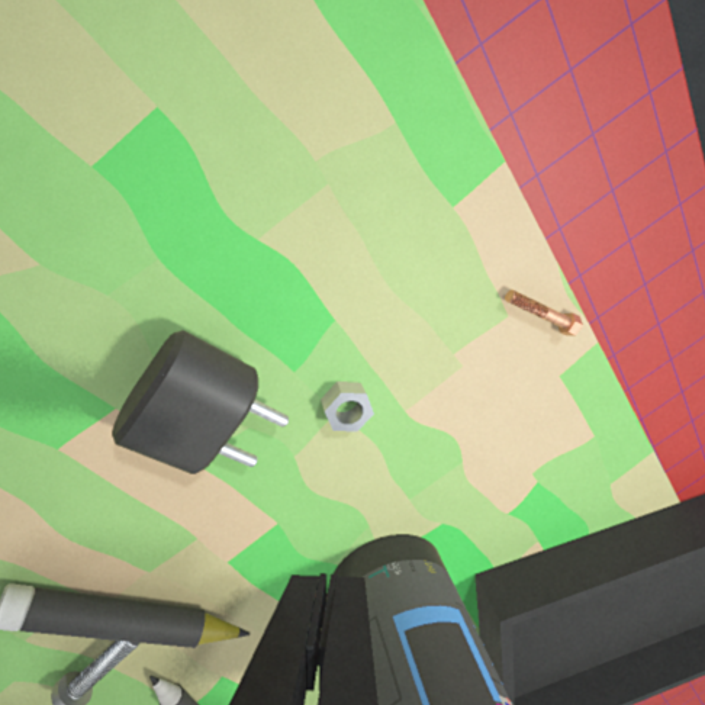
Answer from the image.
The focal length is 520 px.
Please tell me whether the bottle at (431, 660) or the charger at (190, 406) is farther from the camera. The farther one is the bottle.
With the nut at (351, 415) as zero, what's the depth of the tray at (634, 618) in centimeters? Around 11.9 centimeters, I think.
From the camera, how far is the spot at pixel (103, 419) in centimeters? The depth is 17.5 centimeters.
Next, the distance between the bolt at (546, 312) and the bottle at (431, 660). (Unit: centimeters) It's about 13.1 centimeters.
what is distance of the spot at pixel (277, 615) to the camera
(Unit: centimeters) Close to 9.4 centimeters.
